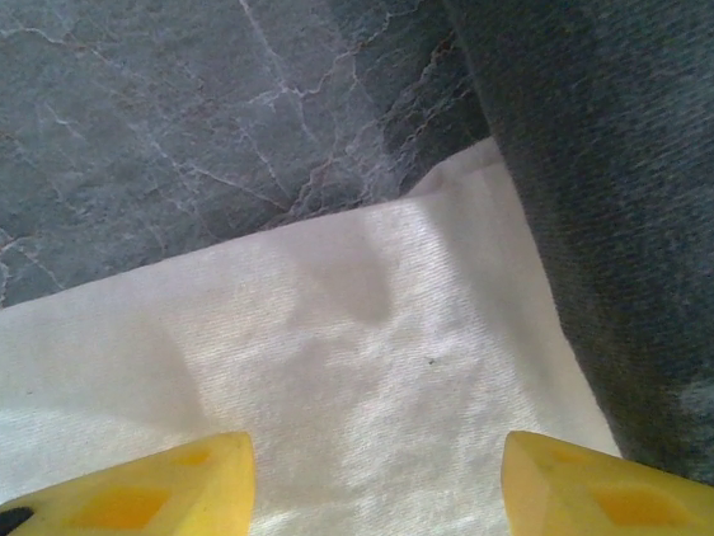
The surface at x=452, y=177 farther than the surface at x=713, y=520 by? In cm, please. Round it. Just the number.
4

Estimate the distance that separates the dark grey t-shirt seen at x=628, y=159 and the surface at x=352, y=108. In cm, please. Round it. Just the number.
6

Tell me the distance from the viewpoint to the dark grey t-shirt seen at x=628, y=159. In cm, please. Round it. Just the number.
6

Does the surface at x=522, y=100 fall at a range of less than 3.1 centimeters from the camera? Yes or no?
No.

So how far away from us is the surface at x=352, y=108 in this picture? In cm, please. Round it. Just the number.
10

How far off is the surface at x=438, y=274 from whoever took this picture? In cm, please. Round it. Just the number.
10

